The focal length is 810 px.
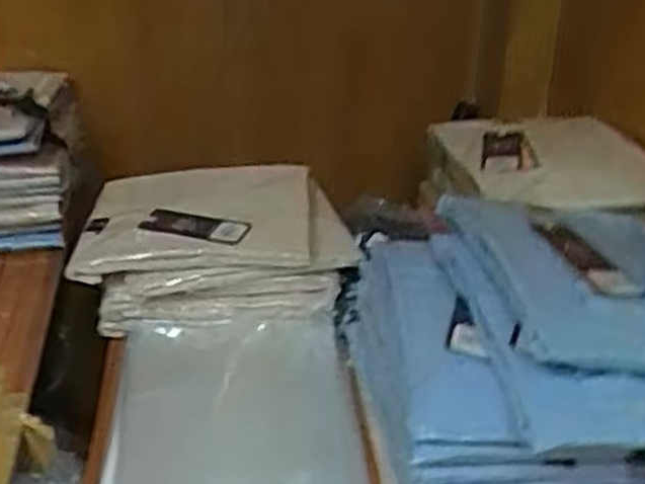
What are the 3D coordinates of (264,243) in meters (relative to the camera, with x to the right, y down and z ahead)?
(-0.066, 0.002, 0.925)

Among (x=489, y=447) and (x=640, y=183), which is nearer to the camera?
(x=489, y=447)

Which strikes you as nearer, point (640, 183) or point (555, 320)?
point (555, 320)

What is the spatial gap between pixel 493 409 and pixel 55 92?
31.51 inches

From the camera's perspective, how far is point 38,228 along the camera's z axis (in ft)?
3.365

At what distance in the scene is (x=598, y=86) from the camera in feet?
3.962

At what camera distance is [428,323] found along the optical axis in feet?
2.218

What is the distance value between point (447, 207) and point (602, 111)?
57.6 centimetres

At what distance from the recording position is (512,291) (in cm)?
66.1

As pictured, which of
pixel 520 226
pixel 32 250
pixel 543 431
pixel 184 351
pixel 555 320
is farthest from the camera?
pixel 32 250

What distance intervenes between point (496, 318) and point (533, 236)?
0.093 m

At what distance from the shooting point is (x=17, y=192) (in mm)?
999

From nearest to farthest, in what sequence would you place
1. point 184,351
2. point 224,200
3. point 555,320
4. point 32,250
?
point 555,320 → point 184,351 → point 224,200 → point 32,250

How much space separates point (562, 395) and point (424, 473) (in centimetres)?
11.6

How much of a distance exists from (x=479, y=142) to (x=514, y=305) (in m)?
0.384

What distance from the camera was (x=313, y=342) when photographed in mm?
828

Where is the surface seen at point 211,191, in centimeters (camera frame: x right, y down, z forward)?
(-12.6, -5.6, 90.6)

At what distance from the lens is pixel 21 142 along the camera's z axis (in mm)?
973

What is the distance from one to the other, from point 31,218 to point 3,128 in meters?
0.119

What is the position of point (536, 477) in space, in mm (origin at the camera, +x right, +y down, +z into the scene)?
(163, 180, 621)

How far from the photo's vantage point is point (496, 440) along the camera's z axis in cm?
59.7

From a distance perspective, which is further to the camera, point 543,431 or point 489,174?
point 489,174

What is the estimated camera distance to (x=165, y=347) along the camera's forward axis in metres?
0.819
